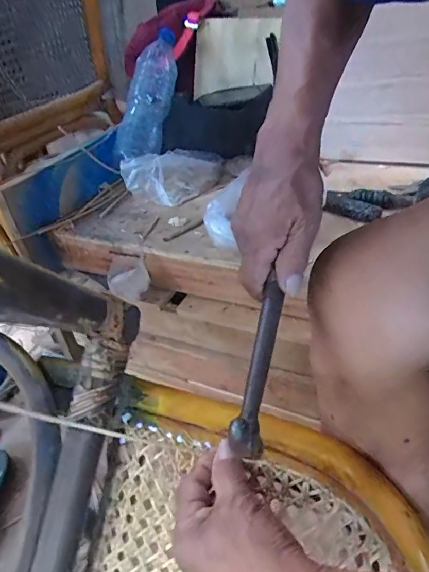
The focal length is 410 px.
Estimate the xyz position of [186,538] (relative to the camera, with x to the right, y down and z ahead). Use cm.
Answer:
(-1.8, 15.8, 25.5)

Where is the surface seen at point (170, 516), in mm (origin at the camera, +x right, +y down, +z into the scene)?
(-35, 181, 320)

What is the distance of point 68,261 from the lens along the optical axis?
634 mm

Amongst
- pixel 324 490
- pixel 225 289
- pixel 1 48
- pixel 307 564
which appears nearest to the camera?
pixel 307 564

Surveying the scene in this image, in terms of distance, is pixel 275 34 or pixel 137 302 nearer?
pixel 137 302

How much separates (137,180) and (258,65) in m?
0.362

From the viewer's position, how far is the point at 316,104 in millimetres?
319

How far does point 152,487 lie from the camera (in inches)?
12.95

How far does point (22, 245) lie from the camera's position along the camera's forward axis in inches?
22.63

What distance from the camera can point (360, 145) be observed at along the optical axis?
68.3 centimetres

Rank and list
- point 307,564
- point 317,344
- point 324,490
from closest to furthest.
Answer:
point 307,564 < point 324,490 < point 317,344

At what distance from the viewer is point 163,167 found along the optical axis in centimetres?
66.5

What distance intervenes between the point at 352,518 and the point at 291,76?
0.343 m

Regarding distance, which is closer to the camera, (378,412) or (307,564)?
(307,564)

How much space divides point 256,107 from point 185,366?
49.2 cm

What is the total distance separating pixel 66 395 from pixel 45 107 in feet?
1.980

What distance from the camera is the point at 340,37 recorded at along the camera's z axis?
0.330 m

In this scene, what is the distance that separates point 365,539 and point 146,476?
17.0cm

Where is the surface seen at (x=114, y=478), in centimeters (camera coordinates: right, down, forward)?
(-8.3, 15.9, 33.8)

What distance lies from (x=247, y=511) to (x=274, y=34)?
81.1 centimetres

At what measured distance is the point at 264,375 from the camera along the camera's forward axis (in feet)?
0.930

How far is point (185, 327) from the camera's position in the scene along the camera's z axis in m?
0.555
